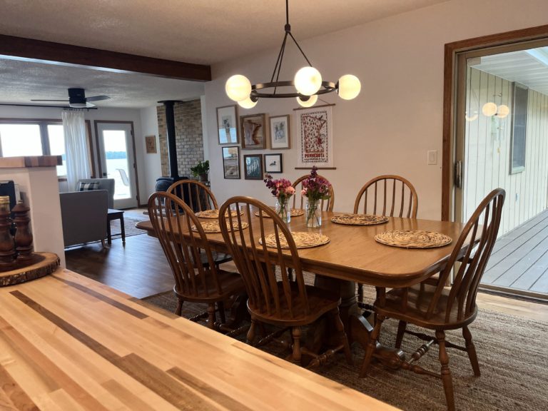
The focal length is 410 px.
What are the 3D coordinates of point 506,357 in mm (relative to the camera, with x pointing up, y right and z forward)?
(-856, 1311, 2320)

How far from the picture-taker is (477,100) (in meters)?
3.33

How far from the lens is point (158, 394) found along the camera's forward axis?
2.34 ft

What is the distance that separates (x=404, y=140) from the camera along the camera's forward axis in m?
3.59

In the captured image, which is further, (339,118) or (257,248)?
(339,118)

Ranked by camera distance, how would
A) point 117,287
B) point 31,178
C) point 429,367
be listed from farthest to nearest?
point 117,287 → point 429,367 → point 31,178

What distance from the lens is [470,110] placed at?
335cm

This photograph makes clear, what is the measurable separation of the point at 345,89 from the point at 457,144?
1.42 meters

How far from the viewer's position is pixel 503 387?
6.68ft

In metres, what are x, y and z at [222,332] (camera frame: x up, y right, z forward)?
(-0.80, -0.32, 2.60)

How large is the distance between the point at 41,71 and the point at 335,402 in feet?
18.5

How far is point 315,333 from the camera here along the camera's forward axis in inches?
91.4

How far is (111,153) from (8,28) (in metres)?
6.04

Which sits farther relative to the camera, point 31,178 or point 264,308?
point 264,308

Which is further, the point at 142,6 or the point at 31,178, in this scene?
the point at 142,6

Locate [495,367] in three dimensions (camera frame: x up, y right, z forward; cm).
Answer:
(-87, 119, 221)

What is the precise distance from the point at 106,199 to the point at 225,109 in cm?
198

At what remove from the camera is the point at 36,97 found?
7.19m

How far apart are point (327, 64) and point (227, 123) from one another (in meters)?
1.56

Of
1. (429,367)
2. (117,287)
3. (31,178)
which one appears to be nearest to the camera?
(31,178)

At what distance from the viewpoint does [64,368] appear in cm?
79

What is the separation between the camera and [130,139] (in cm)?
955

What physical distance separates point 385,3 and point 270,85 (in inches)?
61.1
